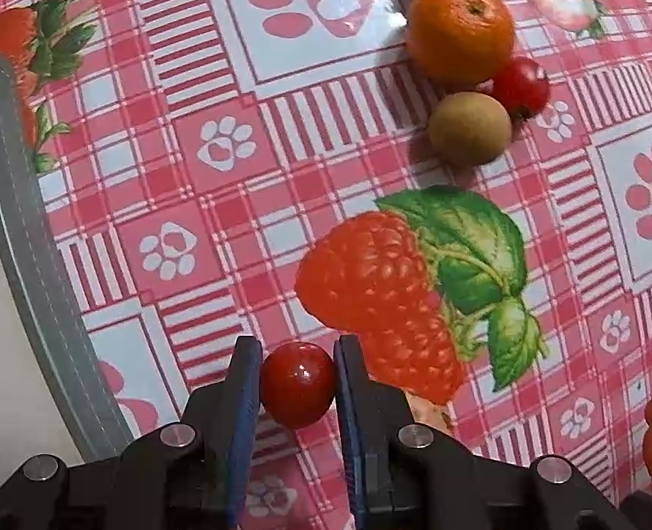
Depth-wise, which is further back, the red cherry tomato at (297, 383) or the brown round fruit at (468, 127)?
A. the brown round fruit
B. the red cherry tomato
A. the brown round fruit
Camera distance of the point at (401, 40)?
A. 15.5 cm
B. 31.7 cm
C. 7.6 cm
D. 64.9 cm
A. 15.5 cm
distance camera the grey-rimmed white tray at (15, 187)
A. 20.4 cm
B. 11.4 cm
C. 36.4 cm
B. 11.4 cm
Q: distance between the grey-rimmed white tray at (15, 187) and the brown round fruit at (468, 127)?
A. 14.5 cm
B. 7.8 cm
A. 14.5 cm
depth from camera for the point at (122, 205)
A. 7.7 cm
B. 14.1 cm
B. 14.1 cm
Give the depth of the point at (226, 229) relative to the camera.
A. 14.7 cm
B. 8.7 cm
A. 14.7 cm
